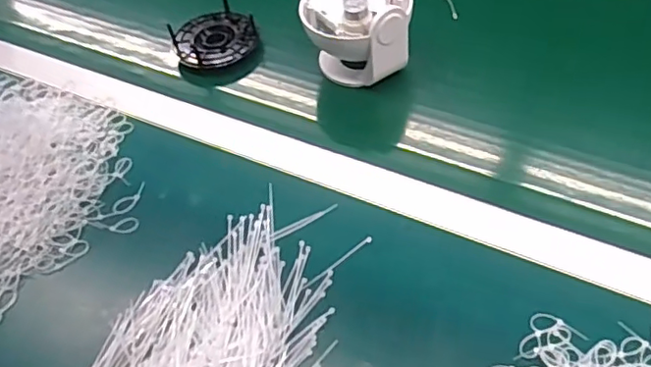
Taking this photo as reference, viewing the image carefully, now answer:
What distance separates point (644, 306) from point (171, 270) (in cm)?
38.7

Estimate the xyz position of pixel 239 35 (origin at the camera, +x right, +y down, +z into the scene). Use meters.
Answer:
(-0.101, -0.174, 0.689)

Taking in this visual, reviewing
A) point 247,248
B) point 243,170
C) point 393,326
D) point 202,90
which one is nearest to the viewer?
point 393,326

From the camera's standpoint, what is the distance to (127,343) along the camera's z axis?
47.4cm

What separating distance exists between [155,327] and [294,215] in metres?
0.148

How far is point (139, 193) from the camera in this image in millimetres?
569

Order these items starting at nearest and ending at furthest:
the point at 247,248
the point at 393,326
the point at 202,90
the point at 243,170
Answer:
the point at 393,326
the point at 247,248
the point at 243,170
the point at 202,90

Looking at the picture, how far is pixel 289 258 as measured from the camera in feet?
1.655

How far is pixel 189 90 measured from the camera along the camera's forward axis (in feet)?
2.301

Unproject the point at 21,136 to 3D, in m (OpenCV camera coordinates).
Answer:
(-0.311, -0.048, 0.616)

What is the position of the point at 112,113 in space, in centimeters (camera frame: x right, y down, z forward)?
(-23.1, -7.7, 64.7)

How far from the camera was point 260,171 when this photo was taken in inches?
22.49

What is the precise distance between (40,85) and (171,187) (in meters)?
0.244

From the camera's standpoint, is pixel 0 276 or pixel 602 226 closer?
pixel 602 226

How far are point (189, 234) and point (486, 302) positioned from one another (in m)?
0.264

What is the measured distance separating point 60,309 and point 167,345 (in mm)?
107

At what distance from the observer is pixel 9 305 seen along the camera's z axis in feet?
1.696

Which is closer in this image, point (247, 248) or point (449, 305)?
point (449, 305)

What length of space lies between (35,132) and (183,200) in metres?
0.189

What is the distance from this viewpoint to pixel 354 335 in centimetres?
45.9

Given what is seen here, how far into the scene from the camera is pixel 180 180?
57.2 centimetres

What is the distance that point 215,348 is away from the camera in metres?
0.454

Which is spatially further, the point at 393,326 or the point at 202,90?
the point at 202,90
